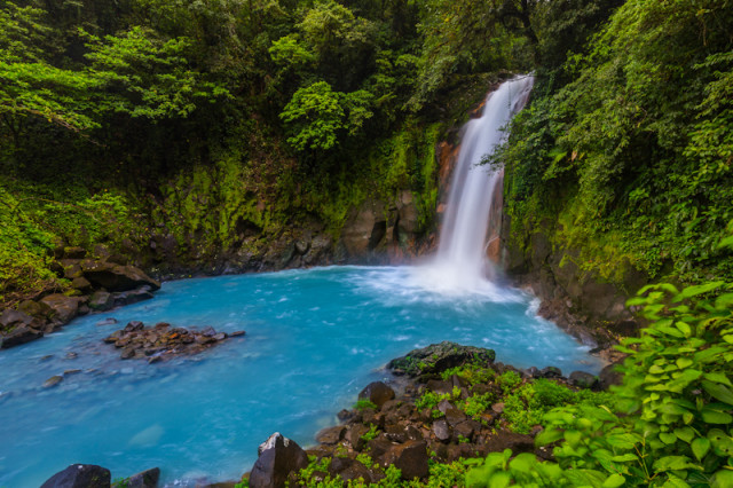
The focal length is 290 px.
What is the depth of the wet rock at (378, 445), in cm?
330.3
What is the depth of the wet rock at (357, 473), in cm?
286.4
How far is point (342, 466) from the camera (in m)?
2.980
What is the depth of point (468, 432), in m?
3.465
